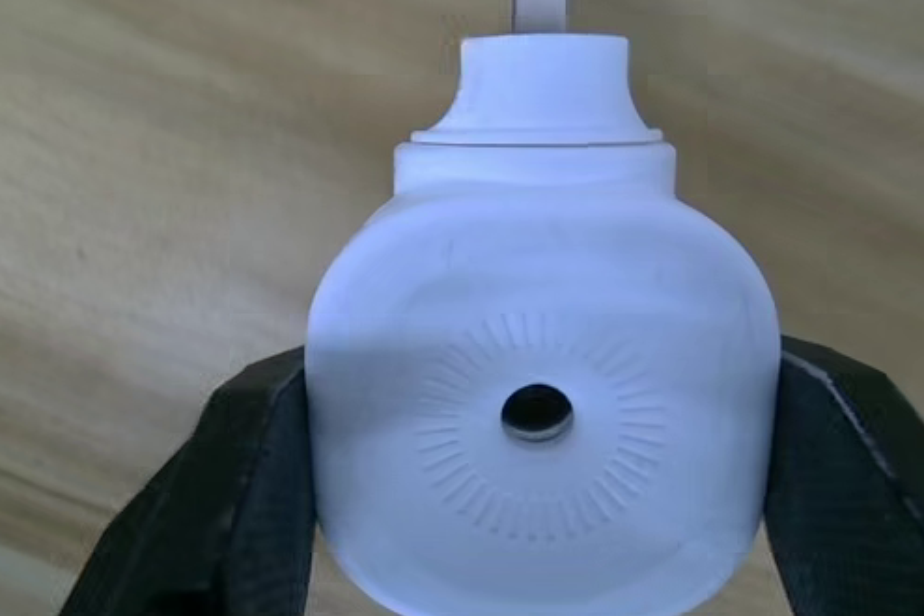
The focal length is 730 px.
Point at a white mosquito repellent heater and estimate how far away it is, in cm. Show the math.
Pixel: (546, 344)
Edges: (329, 268), (756, 268)
Apparent size = 756 - 329 = 427 px
Real size ≈ 5.0 cm
Depth = focal length * real size / apparent size = 730 * 5.0 / 427 = 8.5 cm
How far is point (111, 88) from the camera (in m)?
0.12
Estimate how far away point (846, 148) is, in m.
0.12
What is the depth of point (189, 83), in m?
0.12
